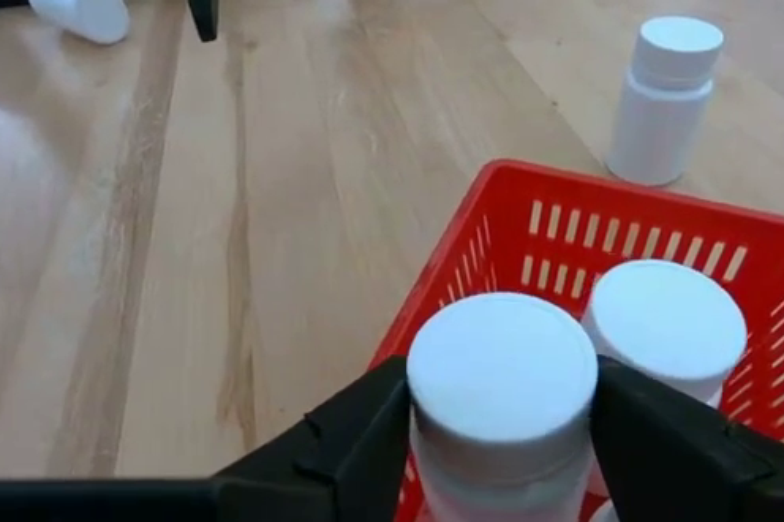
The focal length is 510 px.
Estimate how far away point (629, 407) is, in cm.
8.4
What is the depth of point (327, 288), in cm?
22.6
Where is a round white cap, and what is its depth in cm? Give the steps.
Pixel: (501, 370)
Edges: (502, 293), (502, 481)
Span in the image = 481 − 293 = 188 px
Physical span ≈ 3.7 cm
Distance = focal length × physical span / span in the image = 510 × 3.7 / 188 = 10.0 cm
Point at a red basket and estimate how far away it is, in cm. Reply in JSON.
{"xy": [530, 239], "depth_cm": 20.1}
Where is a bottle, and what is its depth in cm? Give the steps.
Pixel: (667, 81)
Edges: (621, 89), (704, 110)
Span in the image = √((704 − 621)² + (110 − 89)²) = 86 px
Physical span ≈ 3.9 cm
Distance = focal length × physical span / span in the image = 510 × 3.9 / 86 = 23.1 cm
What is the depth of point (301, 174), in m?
0.28
